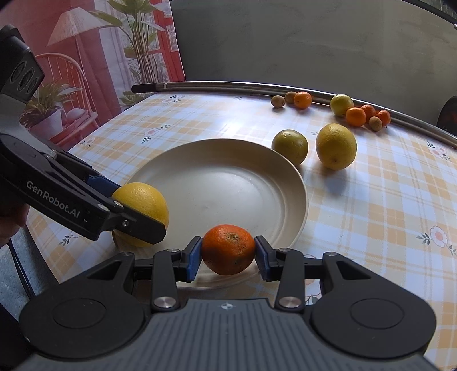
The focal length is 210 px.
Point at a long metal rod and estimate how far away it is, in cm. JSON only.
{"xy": [400, 119], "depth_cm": 31.3}
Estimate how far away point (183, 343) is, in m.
0.04
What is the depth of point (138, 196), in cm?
16.7
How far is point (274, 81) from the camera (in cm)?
132.8
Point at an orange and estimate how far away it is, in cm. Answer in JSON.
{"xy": [227, 251], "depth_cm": 11.6}
